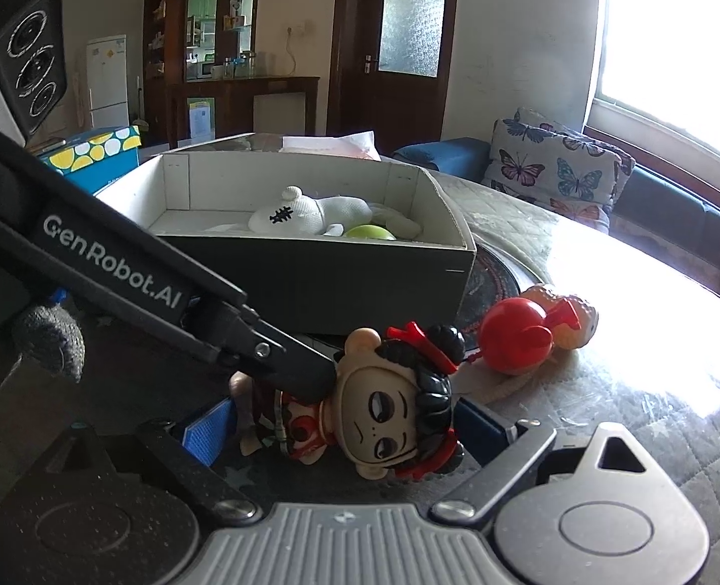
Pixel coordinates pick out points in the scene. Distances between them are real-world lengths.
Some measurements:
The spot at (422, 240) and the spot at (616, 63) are 241.6 cm apart.
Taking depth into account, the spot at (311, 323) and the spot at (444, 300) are 8.2 cm apart.
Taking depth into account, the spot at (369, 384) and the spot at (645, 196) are 171.2 cm apart.
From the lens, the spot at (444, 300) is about 21.9 cm away.
